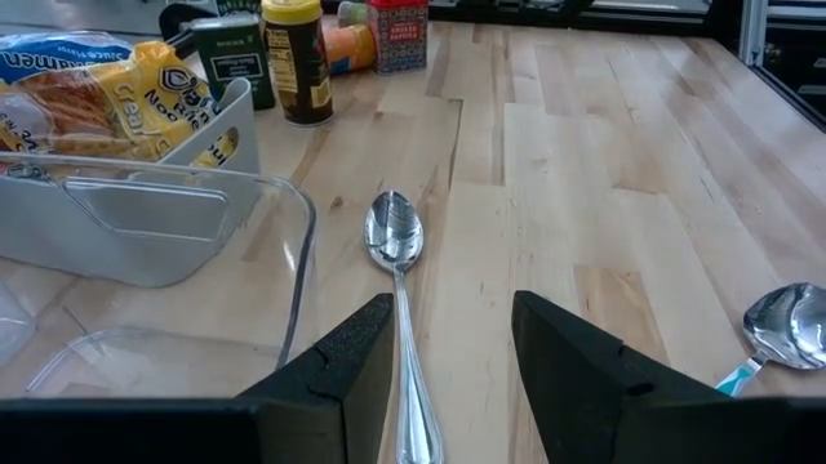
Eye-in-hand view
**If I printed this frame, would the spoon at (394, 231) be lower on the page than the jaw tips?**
no

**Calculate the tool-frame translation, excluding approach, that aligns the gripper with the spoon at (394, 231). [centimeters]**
2.5 centimeters left / 3.4 centimeters down

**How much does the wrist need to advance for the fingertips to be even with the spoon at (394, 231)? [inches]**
6.3 inches

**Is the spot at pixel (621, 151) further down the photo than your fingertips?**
no

